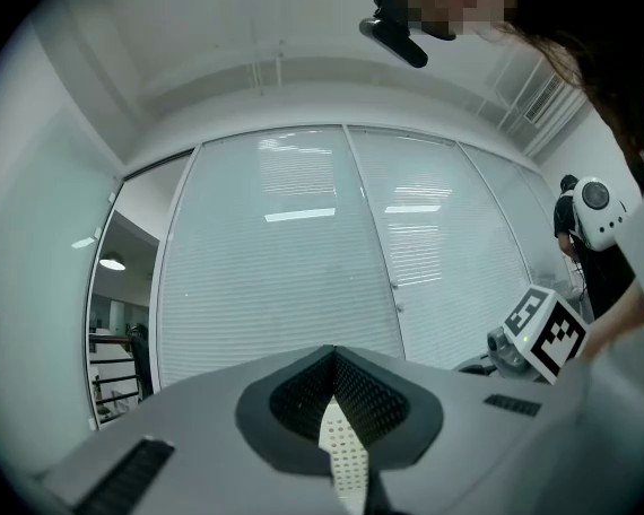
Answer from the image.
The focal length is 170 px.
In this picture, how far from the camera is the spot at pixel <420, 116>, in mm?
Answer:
1241 millimeters.
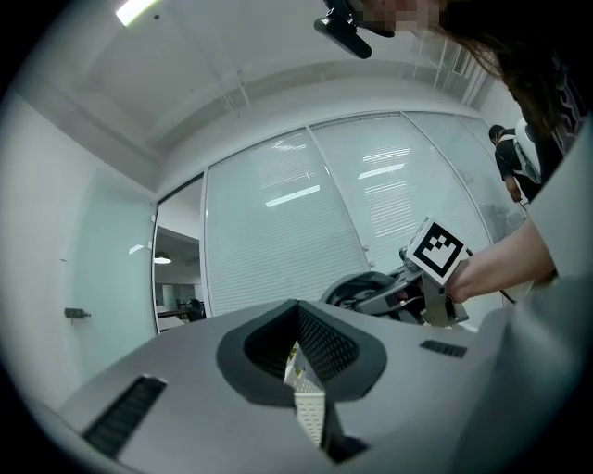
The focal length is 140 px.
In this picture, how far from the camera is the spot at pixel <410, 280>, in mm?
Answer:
154 millimeters.
